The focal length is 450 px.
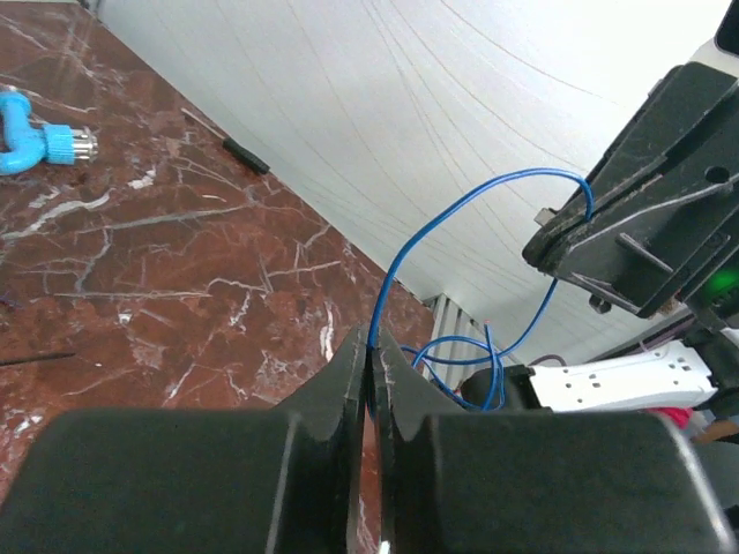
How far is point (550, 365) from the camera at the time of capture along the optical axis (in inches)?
31.90

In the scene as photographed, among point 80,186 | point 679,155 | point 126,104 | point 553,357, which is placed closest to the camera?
point 679,155

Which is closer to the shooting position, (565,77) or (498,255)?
(565,77)

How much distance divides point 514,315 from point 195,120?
593mm

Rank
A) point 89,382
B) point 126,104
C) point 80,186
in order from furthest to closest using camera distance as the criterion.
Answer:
point 126,104, point 80,186, point 89,382

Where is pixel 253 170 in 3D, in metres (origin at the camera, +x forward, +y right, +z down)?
(0.655, -0.171, -0.157)

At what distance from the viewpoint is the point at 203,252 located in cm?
50.2

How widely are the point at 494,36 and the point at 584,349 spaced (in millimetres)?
523

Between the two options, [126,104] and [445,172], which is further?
[445,172]

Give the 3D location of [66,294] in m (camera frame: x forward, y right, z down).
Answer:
(0.376, -0.256, 0.014)

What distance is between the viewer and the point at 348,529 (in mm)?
70

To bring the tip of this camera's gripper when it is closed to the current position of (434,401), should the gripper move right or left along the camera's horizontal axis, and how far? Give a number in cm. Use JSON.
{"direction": "right", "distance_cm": 1.8}

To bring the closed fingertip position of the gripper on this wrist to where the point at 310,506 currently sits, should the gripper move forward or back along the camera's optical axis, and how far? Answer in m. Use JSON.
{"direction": "back", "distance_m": 0.106}

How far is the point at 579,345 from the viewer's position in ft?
2.548

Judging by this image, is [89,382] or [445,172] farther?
[445,172]

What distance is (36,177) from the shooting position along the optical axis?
1.392 ft

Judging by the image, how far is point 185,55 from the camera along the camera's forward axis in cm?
69.6

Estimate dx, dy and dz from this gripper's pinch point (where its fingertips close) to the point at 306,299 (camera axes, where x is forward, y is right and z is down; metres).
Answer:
(0.413, -0.074, 0.008)

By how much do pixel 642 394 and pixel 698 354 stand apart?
89 millimetres

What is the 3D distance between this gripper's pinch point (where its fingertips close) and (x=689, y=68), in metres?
0.182

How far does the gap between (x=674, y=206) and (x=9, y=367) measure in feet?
1.353

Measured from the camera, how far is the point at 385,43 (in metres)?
0.614

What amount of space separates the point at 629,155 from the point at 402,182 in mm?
542

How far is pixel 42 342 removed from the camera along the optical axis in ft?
1.124

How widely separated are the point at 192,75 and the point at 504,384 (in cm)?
64.9

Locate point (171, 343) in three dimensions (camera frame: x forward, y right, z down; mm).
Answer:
(410, -182, 59)

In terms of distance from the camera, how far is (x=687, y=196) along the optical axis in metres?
0.166
